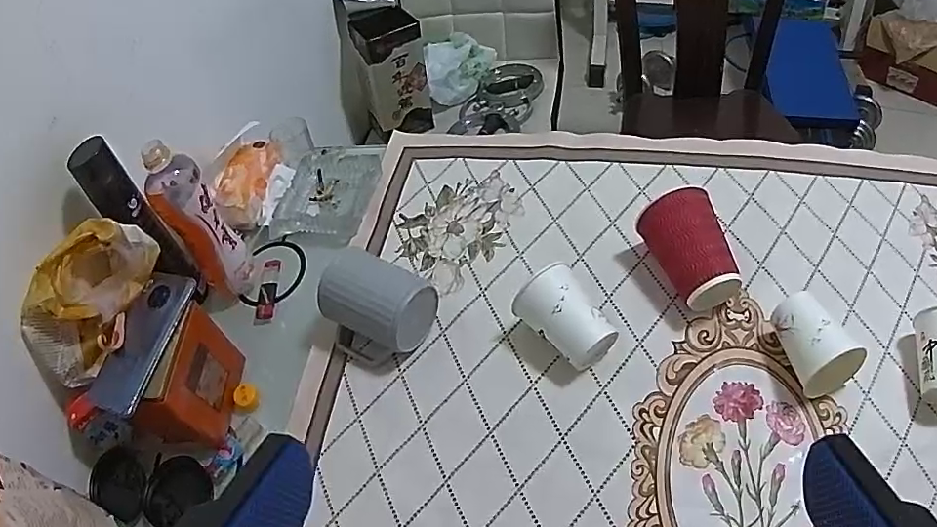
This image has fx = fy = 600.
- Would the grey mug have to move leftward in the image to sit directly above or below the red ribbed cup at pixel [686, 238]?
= no
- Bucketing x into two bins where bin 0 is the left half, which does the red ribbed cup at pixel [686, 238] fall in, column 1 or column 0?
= column 1
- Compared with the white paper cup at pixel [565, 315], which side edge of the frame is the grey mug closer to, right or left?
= left
